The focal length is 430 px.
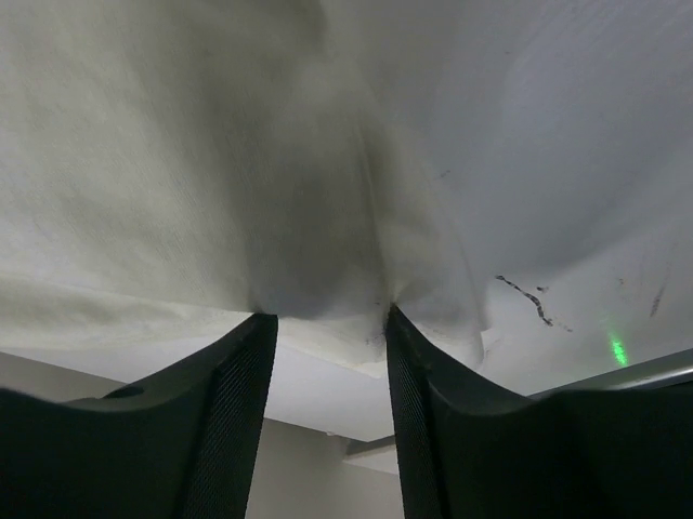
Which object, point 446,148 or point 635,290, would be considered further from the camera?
point 635,290

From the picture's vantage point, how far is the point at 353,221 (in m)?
0.11

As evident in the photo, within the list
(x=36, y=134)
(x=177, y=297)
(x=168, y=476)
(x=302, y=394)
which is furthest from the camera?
(x=302, y=394)

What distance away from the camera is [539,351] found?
0.18 meters

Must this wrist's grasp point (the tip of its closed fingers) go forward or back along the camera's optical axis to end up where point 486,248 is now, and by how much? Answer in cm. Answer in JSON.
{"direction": "back", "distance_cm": 2.4}

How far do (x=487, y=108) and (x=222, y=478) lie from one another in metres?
0.10

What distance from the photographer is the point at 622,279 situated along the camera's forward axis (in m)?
0.13

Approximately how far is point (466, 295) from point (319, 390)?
0.503ft

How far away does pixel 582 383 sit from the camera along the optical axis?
199 mm

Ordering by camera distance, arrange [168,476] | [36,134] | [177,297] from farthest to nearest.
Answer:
1. [177,297]
2. [36,134]
3. [168,476]

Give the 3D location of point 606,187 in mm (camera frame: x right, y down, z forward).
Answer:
(62, -18, 100)

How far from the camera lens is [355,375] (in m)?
0.23

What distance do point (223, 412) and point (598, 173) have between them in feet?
0.33

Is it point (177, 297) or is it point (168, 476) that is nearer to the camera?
point (168, 476)

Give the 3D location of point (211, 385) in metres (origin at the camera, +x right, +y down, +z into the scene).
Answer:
(-0.026, 0.023, 0.081)

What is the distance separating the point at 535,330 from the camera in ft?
0.54

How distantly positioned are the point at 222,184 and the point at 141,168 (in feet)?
0.06

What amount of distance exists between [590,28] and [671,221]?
0.199 feet

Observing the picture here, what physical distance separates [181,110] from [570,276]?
11.8 centimetres

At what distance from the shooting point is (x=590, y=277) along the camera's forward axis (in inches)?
5.15

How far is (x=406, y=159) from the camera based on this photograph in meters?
0.10

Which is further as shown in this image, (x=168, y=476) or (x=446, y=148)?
(x=446, y=148)

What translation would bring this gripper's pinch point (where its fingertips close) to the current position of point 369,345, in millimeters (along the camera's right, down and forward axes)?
(15, 14, 8)

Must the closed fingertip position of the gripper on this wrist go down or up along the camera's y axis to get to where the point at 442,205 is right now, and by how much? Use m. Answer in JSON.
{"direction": "up", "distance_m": 0.032}

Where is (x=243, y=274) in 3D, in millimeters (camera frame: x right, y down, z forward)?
(-29, 3, 121)

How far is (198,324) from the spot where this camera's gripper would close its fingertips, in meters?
0.05

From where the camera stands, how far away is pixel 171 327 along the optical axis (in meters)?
0.16
